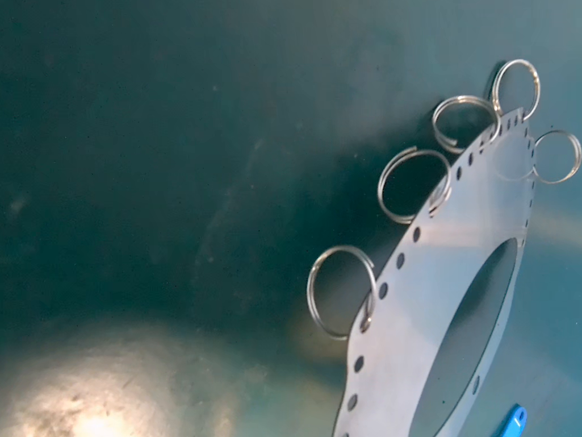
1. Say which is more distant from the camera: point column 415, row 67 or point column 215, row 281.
point column 415, row 67
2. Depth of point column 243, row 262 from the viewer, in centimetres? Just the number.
11.1
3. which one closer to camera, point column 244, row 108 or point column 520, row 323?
point column 244, row 108
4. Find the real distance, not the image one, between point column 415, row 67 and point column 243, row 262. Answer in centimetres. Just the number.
8.3
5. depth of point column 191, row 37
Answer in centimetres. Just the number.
9.3
